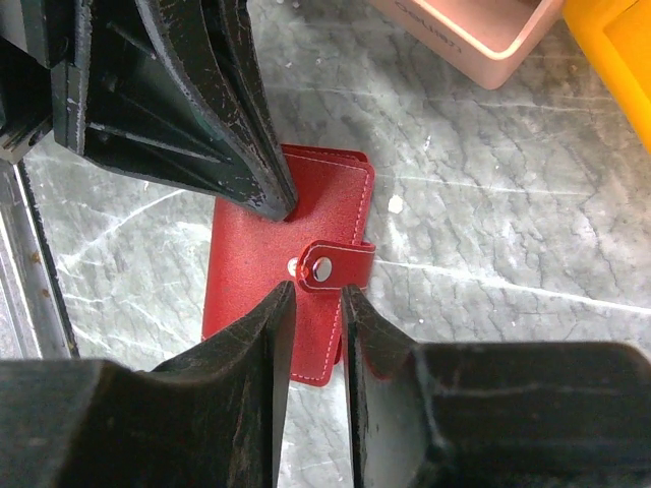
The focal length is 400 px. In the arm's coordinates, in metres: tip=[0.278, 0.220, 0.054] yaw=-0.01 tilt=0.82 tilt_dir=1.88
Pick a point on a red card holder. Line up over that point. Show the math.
Red card holder: pixel (315, 248)
Where the gripper would land: (328, 283)
Offset right in the image ~ -0.005 m
Offset up in the image ~ 0.014 m
Image right, in the arm's axes = (cos(yaw), sin(yaw)) = (cos(-0.01), sin(-0.01)) = (1.000, -0.010)
Image up, in the arm's axes = (-sin(yaw), cos(yaw)) = (0.010, 1.000)
Move = offset right * image right + offset up * image up = -0.005 * (1.000, -0.010) + 0.014 * (0.010, 1.000) = (-0.005, 0.014) m
Target = tip + move = (0.278, 0.220) + (-0.005, 0.014) = (0.273, 0.234) m
Length of the move = sqrt((-0.005)**2 + 0.014**2) = 0.015 m
Already lined up (within 0.02 m)? 0.015 < 0.02, so yes
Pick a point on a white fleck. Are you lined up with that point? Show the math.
White fleck: pixel (397, 205)
Where the gripper would land: (328, 283)
Offset right in the image ~ 0.019 m
Offset up in the image ~ 0.029 m
Image right, in the arm's axes = (cos(yaw), sin(yaw)) = (cos(-0.01), sin(-0.01)) = (1.000, -0.010)
Image up, in the arm's axes = (-sin(yaw), cos(yaw)) = (0.010, 1.000)
Move = offset right * image right + offset up * image up = 0.019 * (1.000, -0.010) + 0.029 * (0.010, 1.000) = (0.019, 0.029) m
Target = tip + move = (0.278, 0.220) + (0.019, 0.029) = (0.297, 0.249) m
Length of the move = sqrt(0.019**2 + 0.029**2) = 0.035 m
Lined up (within 0.02 m)? 0.035 >= 0.02, so no
